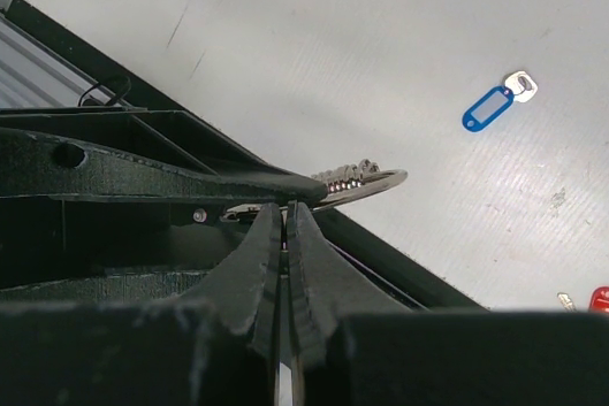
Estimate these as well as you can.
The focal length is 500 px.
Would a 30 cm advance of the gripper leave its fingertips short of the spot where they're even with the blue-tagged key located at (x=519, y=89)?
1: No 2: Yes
1
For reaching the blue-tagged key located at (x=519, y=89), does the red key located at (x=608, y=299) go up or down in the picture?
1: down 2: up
2
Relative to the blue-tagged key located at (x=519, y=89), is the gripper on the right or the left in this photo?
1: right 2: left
2
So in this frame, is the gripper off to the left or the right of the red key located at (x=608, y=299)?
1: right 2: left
2
